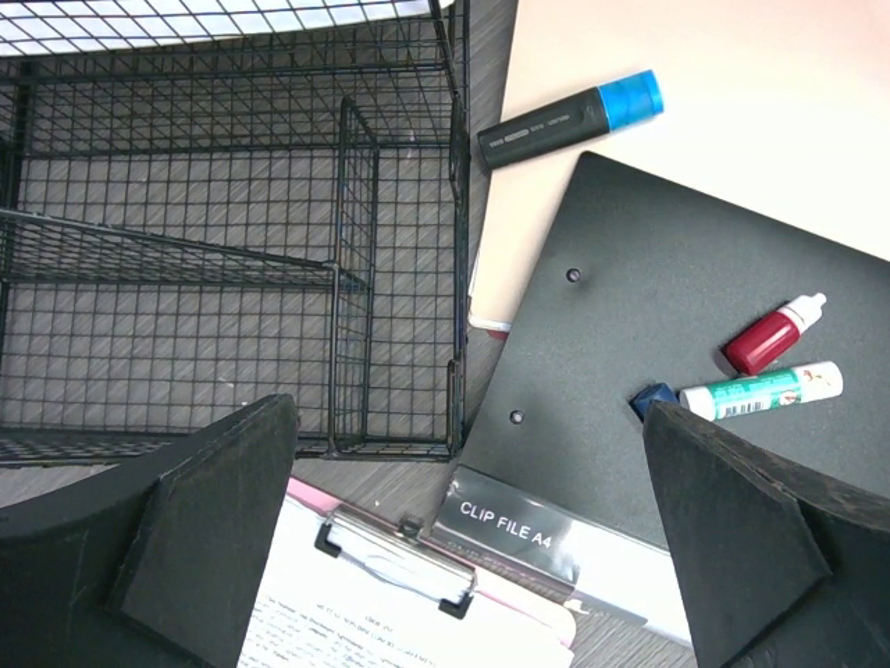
Right now, the blue-capped marker near (594, 112) is 247 mm from the gripper tips.
Measured from the camera, the teal-and-white tube near (804, 383) is 316 mm away.
The lateral shift required before the jaws line up with the little dark red bottle near (766, 340) is 158 mm to the right.
Along where the gripper points, the separation between its tips and the little dark red bottle near (766, 340) is 121 mm.
To bring the tool in line with the teal-and-white tube near (804, 383), nudge it right.
